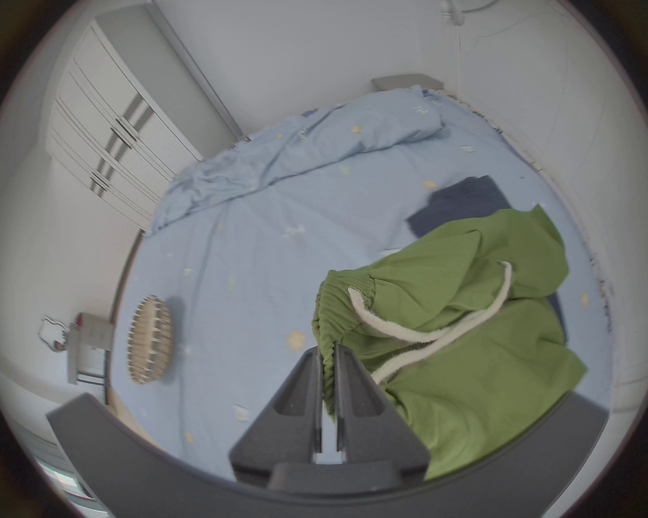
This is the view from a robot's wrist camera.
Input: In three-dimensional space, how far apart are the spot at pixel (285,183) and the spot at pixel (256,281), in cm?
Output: 31.5cm
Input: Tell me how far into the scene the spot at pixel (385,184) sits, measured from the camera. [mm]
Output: 385mm
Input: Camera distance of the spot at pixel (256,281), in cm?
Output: 37.8cm
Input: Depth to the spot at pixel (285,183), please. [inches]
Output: 20.0in
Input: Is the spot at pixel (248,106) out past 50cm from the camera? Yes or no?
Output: yes
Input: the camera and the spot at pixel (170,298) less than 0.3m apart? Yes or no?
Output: no
